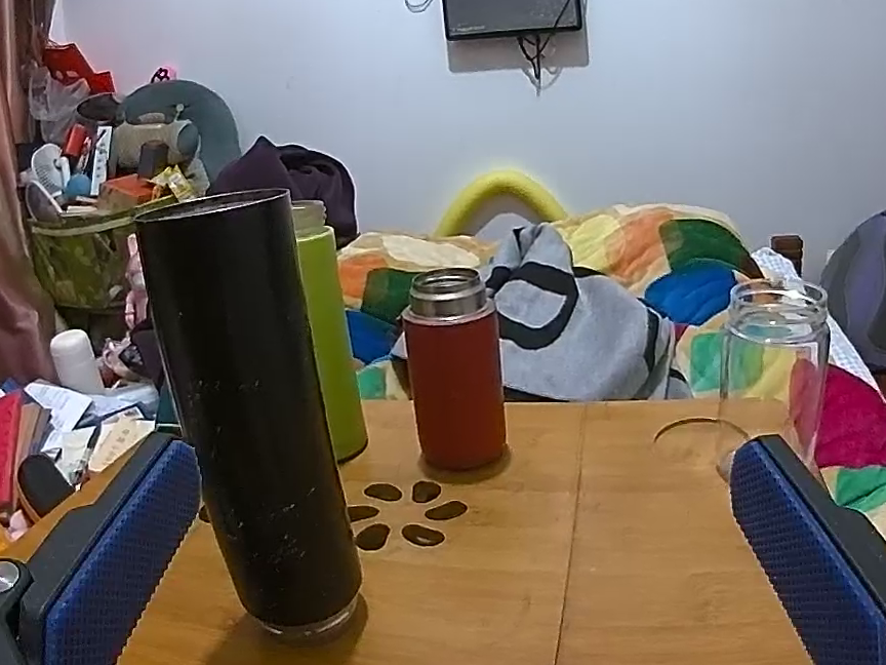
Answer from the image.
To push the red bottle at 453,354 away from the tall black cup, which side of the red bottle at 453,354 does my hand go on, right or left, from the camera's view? left
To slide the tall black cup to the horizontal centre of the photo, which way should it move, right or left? right
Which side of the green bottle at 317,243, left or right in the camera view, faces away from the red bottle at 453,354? left
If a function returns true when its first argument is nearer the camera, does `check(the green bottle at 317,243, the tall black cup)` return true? no
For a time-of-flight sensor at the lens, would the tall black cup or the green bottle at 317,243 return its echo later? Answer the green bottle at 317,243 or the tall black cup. the green bottle
